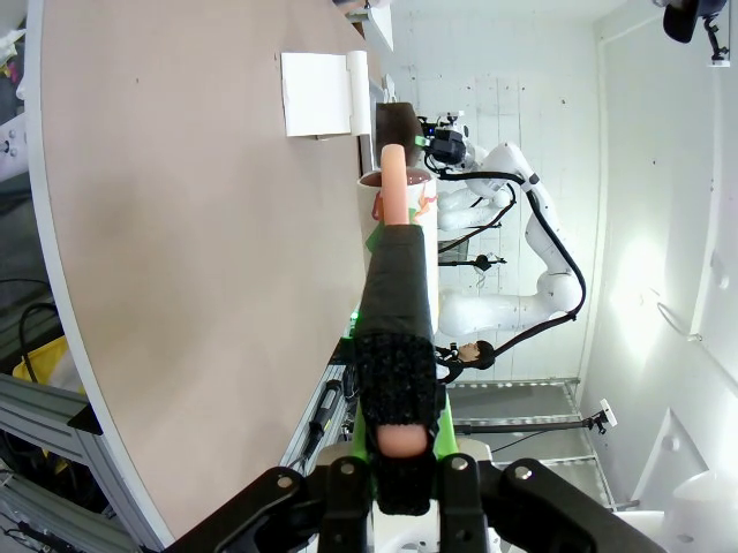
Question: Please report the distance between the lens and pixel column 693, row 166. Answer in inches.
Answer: 77.3 in

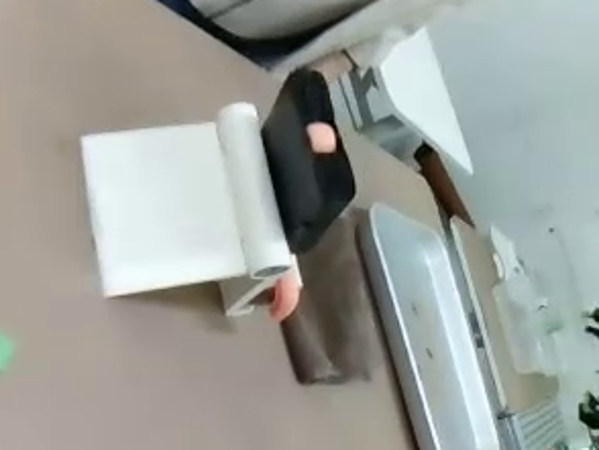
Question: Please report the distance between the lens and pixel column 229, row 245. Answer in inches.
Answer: 17.3 in

